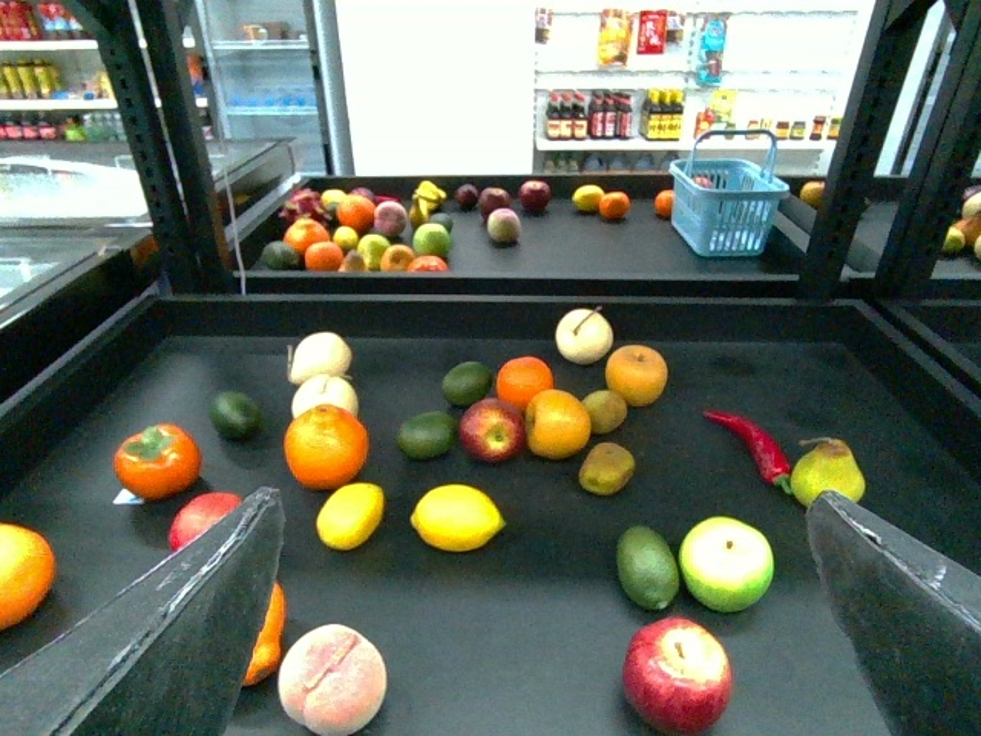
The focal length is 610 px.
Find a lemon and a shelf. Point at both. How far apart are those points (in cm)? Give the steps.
Lemon: at (457, 517), depth: about 62.5 cm
Shelf: at (521, 660), depth: about 53.5 cm
Offset across the image: about 12.2 cm
Depth offset = 62.5 - 53.5 = 9.0 cm
Total distance = sqrt(offset across the image^2 + depth offset^2) = sqrt(12.2^2 + 9.0^2) = 15.2 cm
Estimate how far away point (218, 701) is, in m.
0.084
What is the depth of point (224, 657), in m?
0.083
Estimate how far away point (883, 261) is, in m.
1.041
